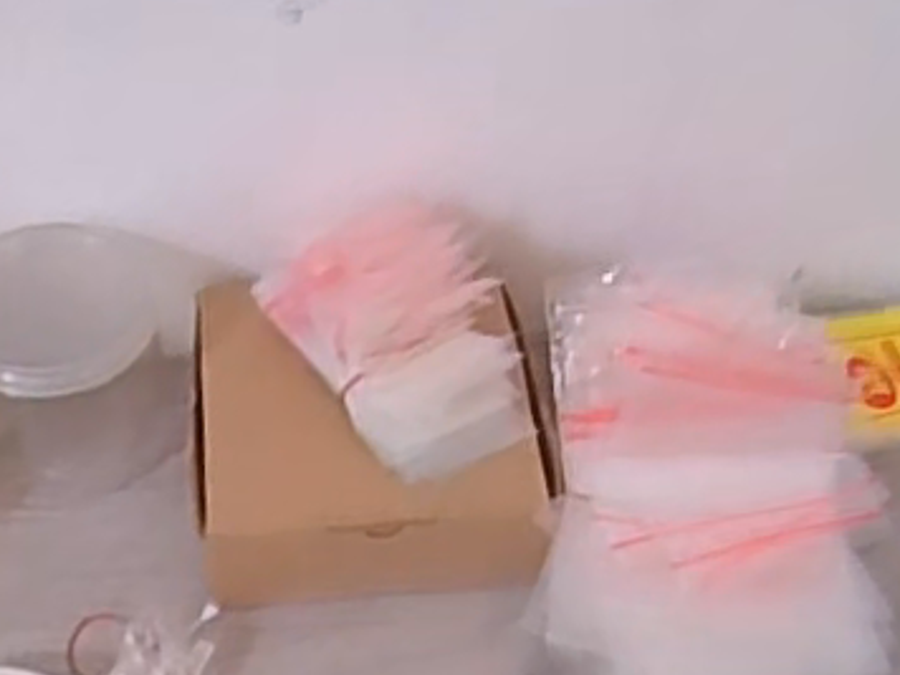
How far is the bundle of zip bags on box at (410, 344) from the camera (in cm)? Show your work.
Endpoints: (330, 229), (500, 451)
Real size ~ 12.9 cm
Size in the image = sqrt((500 - 330)**2 + (451 - 229)**2) = 280 px
Focal length ~ 1400 px
Depth = focal length * real size / size in the image = 1400 * 12.9 / 280 = 64.5 cm
